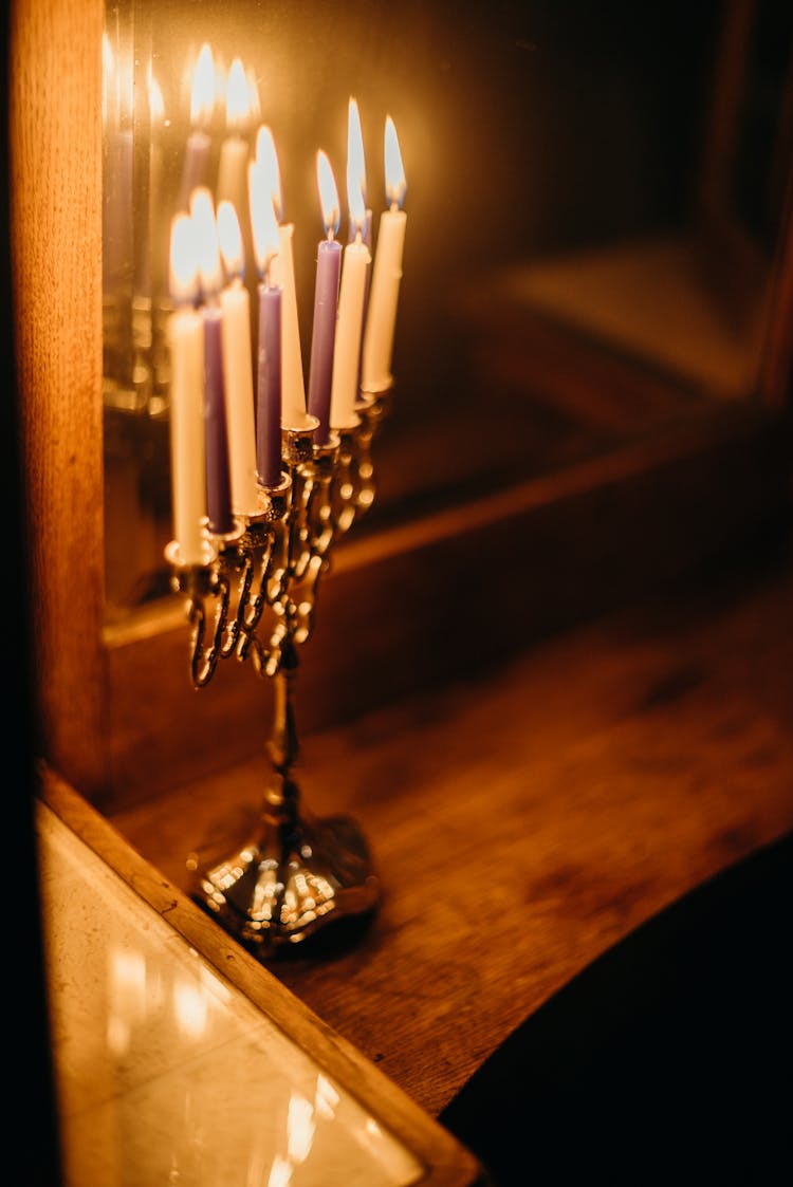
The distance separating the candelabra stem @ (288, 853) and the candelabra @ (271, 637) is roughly 0.086 m.
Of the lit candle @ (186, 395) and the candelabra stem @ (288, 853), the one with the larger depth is the candelabra stem.
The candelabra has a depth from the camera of 0.813 m.
